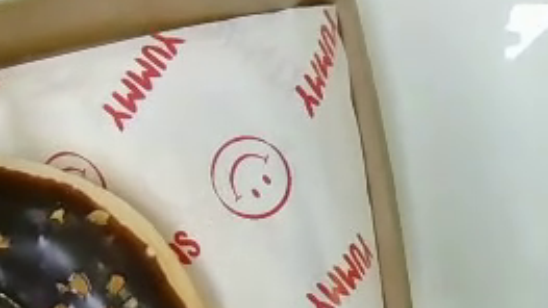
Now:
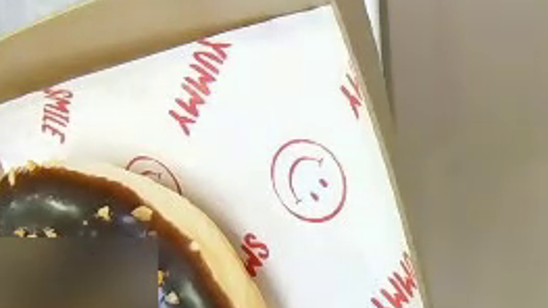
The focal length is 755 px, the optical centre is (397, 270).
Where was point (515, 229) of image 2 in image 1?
out of view
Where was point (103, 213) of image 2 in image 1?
moved
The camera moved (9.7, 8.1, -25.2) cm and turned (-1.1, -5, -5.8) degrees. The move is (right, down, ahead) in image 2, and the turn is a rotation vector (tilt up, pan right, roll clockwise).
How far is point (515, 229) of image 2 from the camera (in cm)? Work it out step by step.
Same point in image 1: out of view, so can't triangulate
Depth by eye ~ 40.8 cm
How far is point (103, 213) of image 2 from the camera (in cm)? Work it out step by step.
Same point in image 1: it moved, so can't triangulate
Depth by eye ~ 14.9 cm
